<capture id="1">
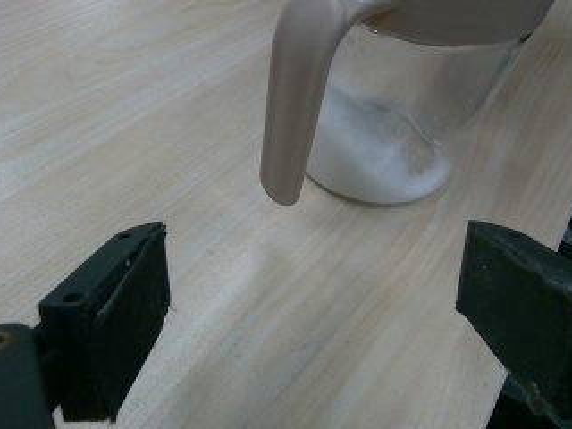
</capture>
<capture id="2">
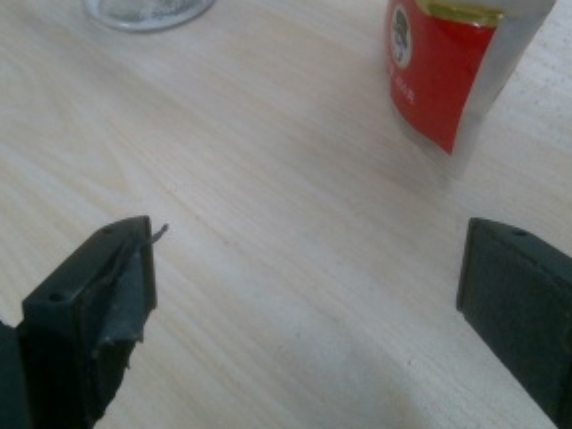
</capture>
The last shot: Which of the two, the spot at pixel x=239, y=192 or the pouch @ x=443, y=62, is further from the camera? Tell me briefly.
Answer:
That's the spot at pixel x=239, y=192.
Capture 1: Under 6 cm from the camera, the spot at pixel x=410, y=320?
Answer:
no
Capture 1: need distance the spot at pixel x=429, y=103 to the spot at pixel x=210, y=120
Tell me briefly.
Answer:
Just about 11.0 cm.
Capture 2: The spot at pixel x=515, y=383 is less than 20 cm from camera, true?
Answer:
yes
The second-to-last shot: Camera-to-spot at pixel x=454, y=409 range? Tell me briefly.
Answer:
Depth: 12.3 cm.
